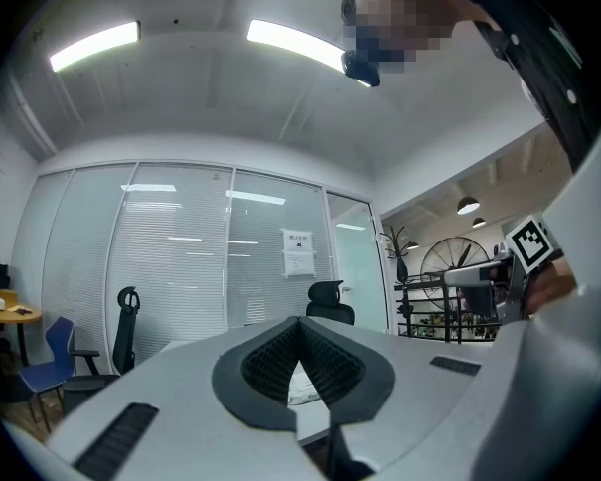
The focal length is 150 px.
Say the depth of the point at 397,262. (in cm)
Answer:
It's about 165.6 cm away.
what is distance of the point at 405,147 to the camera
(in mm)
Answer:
Approximately 1950 mm.
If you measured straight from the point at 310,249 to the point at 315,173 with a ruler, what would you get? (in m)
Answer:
Looks like 1.118 m.
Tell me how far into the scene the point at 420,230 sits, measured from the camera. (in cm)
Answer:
Depth: 243.3 cm.
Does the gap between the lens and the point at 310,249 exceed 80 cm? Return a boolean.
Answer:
true
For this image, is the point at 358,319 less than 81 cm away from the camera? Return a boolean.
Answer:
false
